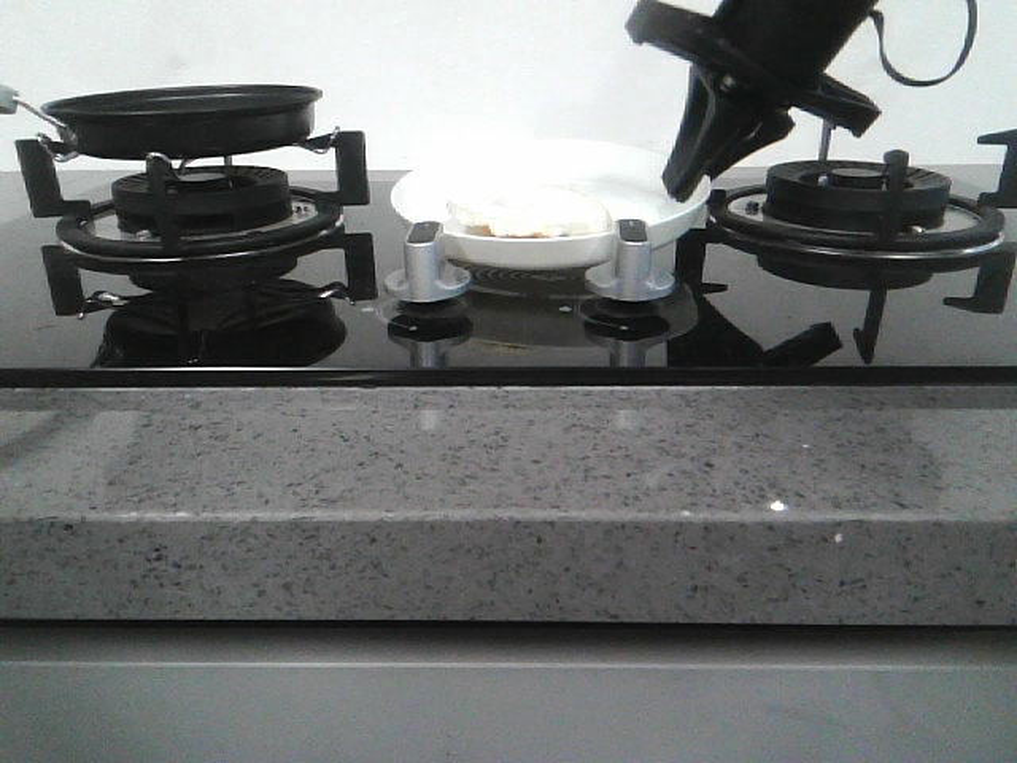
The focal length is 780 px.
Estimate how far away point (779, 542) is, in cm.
23.5
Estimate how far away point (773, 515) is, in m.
0.23
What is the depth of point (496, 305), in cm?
40.4
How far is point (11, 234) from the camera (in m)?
0.82
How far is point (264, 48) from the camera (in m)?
0.75
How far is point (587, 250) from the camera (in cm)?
38.2
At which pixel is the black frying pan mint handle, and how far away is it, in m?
(166, 121), 0.429 m
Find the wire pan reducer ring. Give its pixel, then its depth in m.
(317, 147), 0.789 m
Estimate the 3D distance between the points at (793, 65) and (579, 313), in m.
0.17
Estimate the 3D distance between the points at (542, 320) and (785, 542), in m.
0.19
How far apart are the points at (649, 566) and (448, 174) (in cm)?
34.5
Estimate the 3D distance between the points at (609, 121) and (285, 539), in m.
0.63
